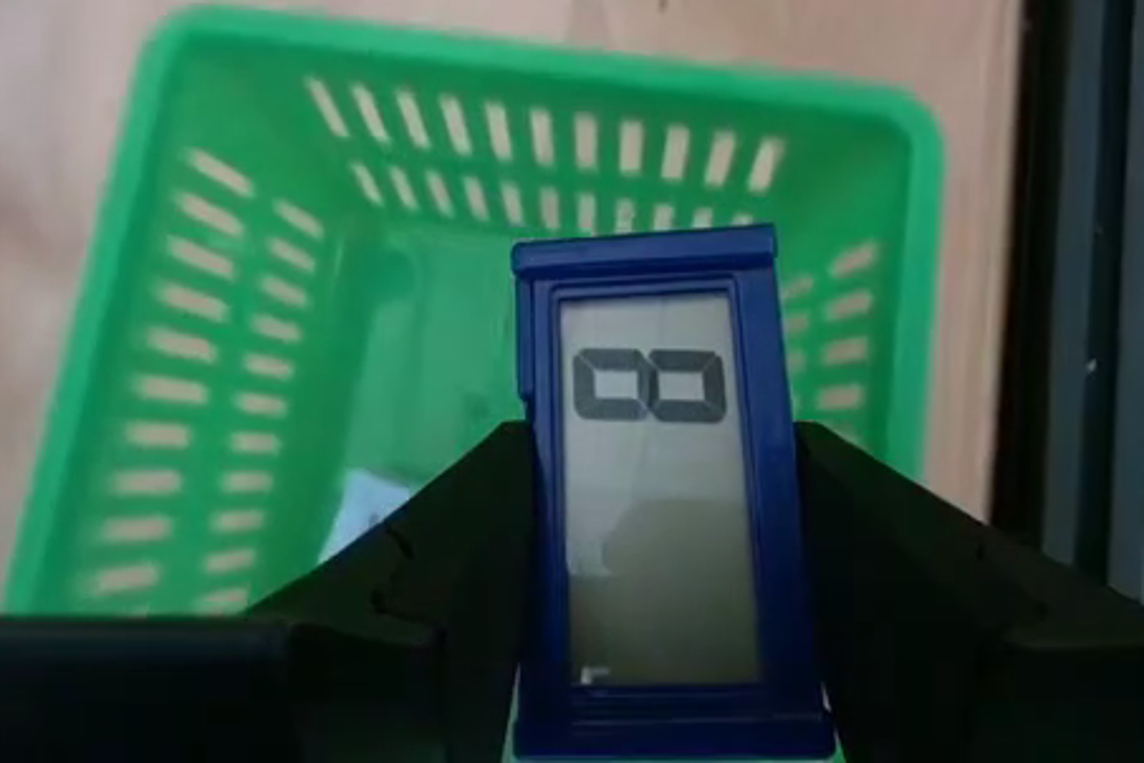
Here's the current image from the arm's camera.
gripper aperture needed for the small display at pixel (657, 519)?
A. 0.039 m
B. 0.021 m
B. 0.021 m
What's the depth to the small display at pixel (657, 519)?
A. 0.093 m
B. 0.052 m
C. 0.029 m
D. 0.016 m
A. 0.093 m
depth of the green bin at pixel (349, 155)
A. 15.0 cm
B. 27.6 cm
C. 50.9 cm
A. 15.0 cm
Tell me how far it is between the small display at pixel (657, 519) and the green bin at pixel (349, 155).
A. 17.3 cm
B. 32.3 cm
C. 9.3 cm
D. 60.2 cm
C. 9.3 cm
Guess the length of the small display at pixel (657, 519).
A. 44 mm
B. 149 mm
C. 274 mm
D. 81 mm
A. 44 mm
